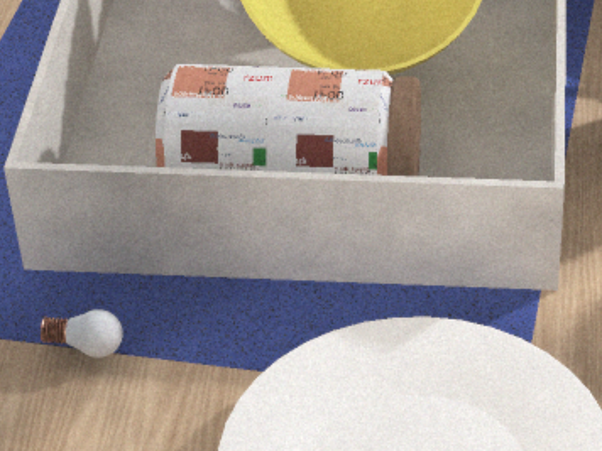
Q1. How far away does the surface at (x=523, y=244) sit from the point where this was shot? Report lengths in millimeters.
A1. 1047mm

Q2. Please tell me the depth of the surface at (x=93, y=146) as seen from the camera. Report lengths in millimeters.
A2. 1174mm

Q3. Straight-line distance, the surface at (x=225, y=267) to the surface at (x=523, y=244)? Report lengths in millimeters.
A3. 167mm

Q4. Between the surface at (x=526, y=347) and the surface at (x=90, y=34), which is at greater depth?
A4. The surface at (x=90, y=34)

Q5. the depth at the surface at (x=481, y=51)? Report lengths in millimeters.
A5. 1228mm

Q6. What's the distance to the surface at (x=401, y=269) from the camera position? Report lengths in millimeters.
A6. 1069mm

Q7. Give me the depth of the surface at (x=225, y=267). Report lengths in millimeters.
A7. 1083mm

